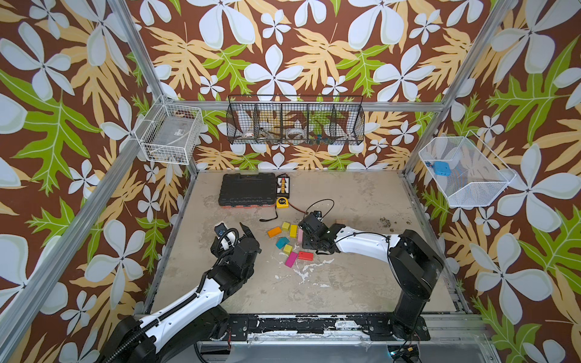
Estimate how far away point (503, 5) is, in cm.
68.6
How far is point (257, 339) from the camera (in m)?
0.739
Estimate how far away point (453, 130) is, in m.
0.910
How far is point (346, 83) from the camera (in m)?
0.887
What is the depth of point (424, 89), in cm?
91.2
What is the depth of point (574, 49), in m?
0.523
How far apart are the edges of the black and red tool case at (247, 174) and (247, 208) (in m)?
0.197
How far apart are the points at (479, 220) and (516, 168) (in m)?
0.209
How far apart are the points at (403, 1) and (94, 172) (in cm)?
104.9
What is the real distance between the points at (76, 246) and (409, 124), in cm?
127.3
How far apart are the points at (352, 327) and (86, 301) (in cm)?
79.7
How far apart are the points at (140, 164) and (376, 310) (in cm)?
100.7
